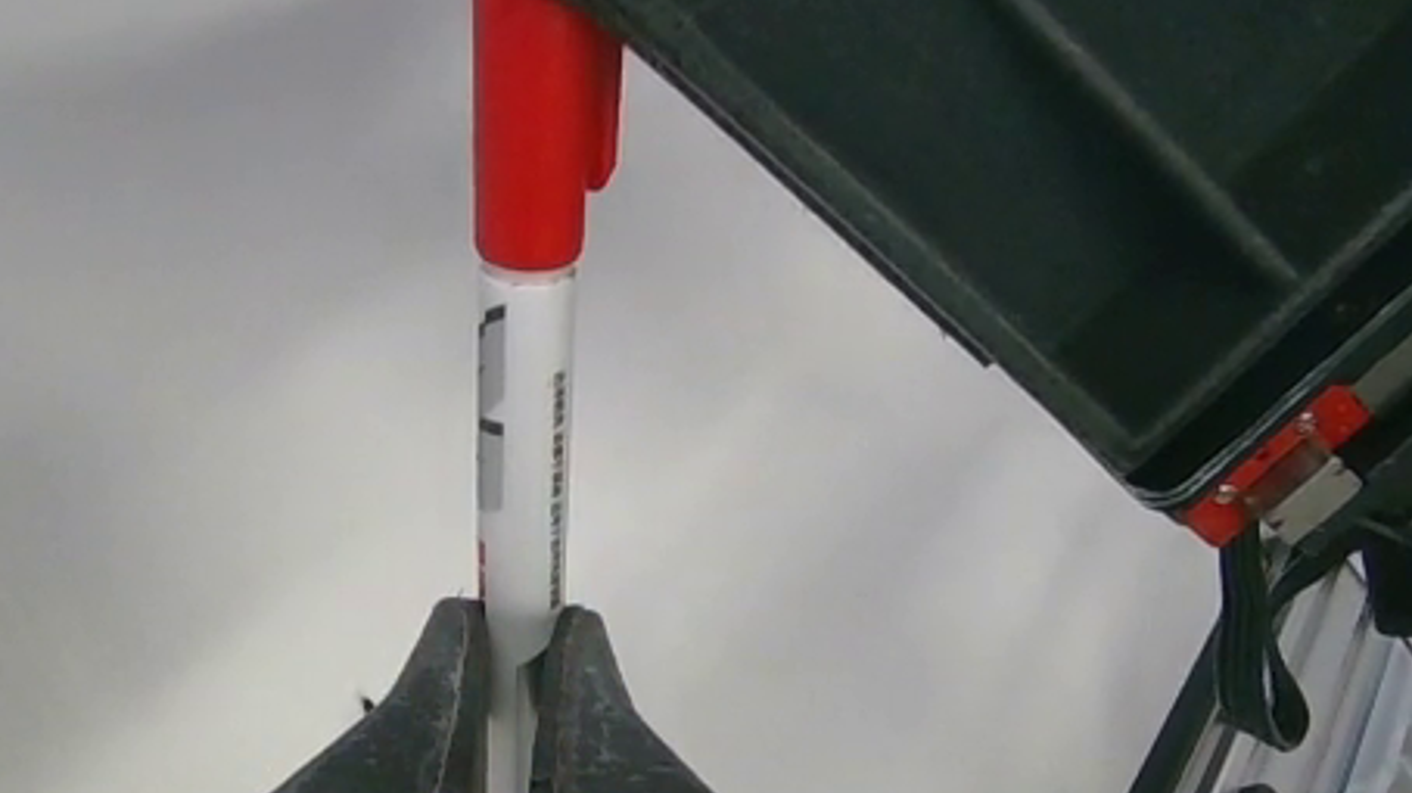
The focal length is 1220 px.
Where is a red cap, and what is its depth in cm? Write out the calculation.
Location: (545, 63)
Edges: (473, 22), (588, 20)
Apparent size = √((588 − 473)² + (22 − 20)²) = 115 px
True size ≈ 1.0 cm
Depth = focal length × true size / apparent size = 1220 × 1.0 / 115 = 10.6 cm
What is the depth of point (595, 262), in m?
0.423
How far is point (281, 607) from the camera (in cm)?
31.4
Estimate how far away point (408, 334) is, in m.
0.369
